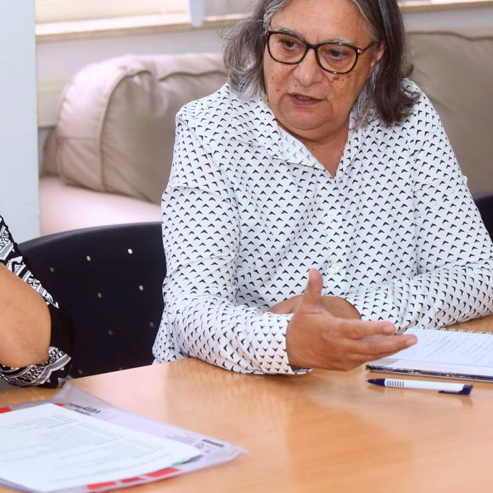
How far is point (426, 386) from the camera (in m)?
3.670
